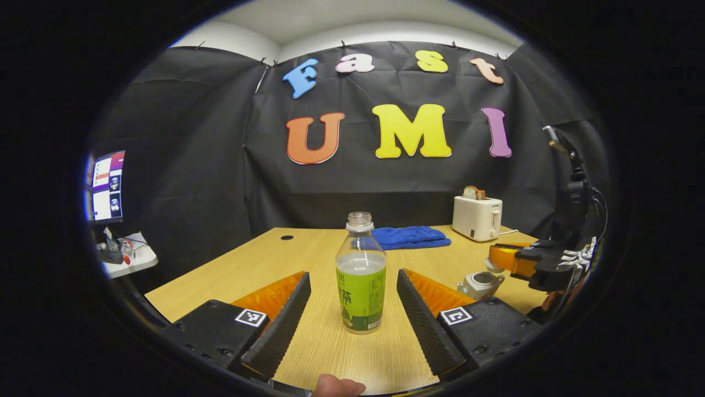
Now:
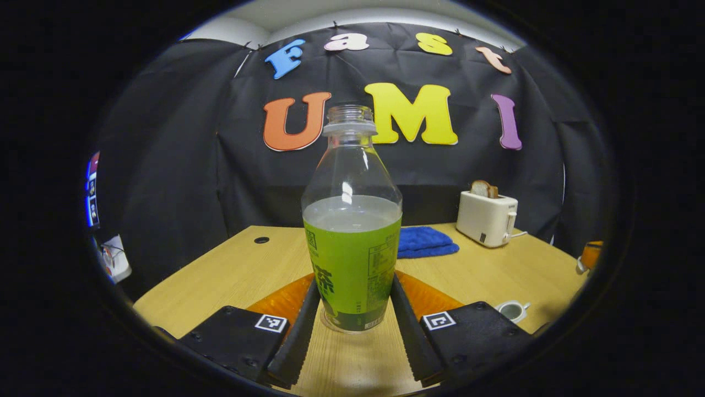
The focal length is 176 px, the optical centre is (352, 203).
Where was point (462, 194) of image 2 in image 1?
[456, 198]
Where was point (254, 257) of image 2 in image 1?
[283, 248]
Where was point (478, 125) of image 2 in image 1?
[469, 138]
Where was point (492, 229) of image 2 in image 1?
[480, 225]
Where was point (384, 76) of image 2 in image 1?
[388, 97]
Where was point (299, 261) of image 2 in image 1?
[321, 251]
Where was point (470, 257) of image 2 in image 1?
[461, 249]
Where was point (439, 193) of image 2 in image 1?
[436, 198]
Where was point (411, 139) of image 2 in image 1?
[411, 153]
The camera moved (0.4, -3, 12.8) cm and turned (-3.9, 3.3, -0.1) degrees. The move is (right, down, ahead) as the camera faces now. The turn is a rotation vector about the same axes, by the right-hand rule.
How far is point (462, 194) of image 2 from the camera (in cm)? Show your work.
In image 1: (456, 198)
Lens distortion: too large to triangulate
Depth: about 51.2 cm
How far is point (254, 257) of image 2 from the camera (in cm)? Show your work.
In image 1: (283, 248)
Lens distortion: too large to triangulate
Depth: about 39.9 cm
